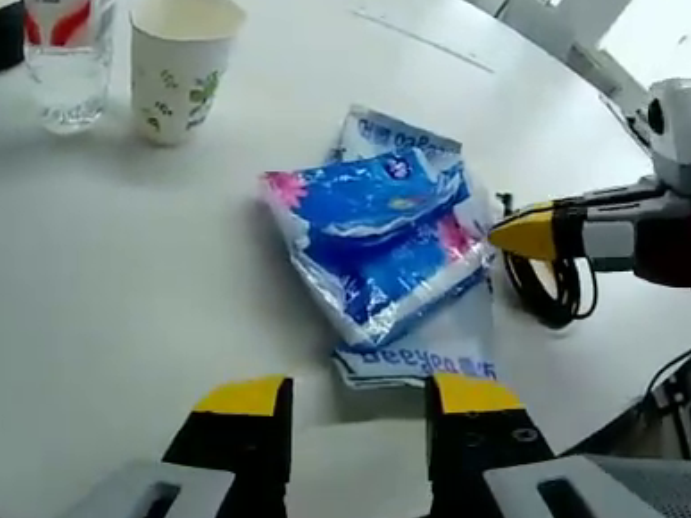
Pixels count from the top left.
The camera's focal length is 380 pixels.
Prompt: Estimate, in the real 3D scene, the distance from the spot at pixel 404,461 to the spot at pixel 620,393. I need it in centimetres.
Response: Roughly 23 cm

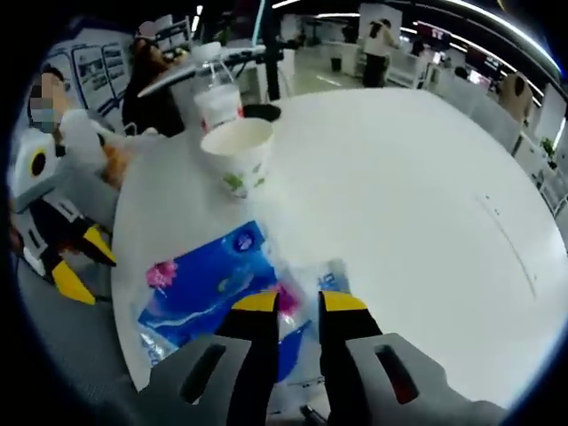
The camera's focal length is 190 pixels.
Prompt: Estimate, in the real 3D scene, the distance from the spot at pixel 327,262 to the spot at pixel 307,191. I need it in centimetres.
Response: Roughly 9 cm

